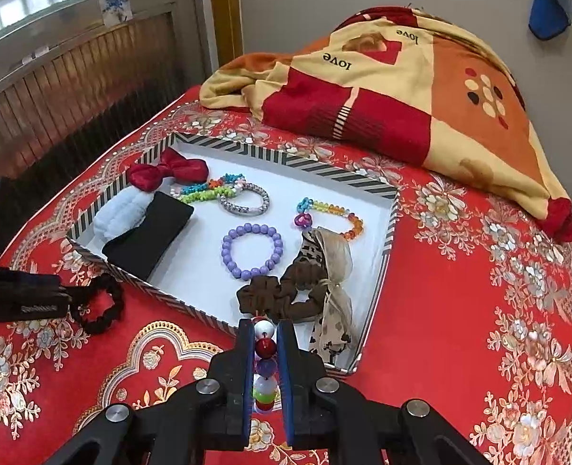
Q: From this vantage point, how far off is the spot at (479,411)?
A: 19.3cm
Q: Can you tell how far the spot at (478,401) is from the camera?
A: 20.0cm
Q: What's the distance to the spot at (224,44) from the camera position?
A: 71.8cm
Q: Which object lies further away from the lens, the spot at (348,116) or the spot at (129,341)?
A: the spot at (348,116)
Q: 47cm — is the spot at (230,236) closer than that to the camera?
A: yep
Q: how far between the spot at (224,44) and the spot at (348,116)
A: 55.2cm
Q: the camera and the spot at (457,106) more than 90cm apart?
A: nope
